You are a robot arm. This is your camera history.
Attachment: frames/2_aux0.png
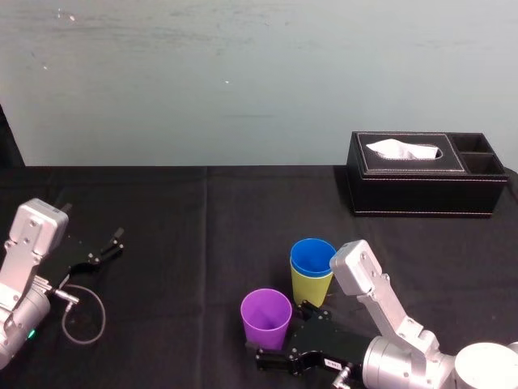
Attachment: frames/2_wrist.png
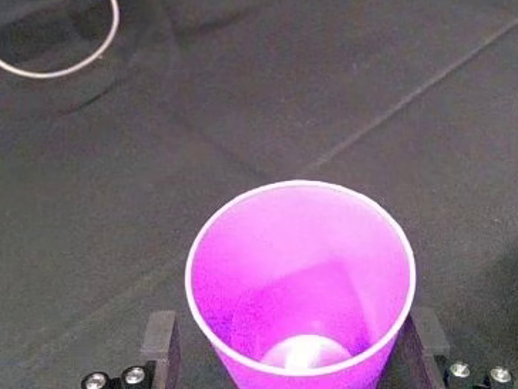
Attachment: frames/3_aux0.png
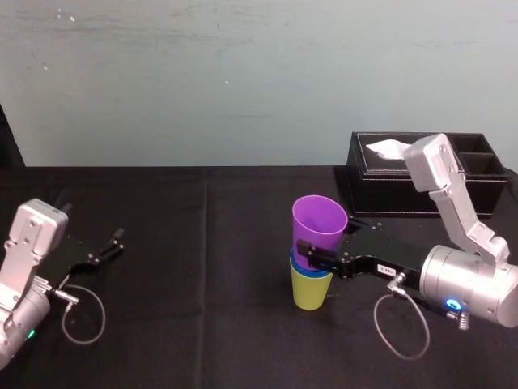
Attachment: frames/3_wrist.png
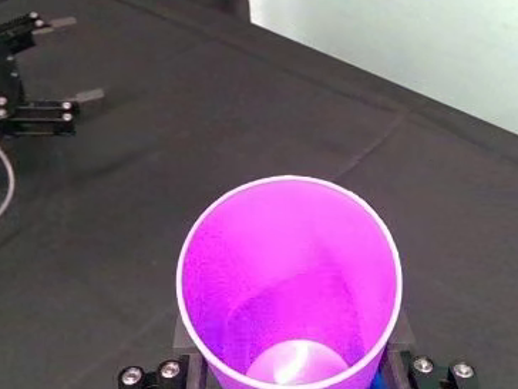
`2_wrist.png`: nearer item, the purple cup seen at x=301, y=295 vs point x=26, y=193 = The purple cup seen at x=301, y=295.
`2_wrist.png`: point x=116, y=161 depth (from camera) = 31.7 cm.
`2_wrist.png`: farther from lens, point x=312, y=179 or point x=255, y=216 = Point x=312, y=179.
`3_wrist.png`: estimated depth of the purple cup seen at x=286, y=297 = 19.8 cm.
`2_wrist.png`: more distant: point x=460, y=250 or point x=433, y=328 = Point x=460, y=250.
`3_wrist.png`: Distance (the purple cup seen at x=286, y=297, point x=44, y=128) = 25.5 cm.
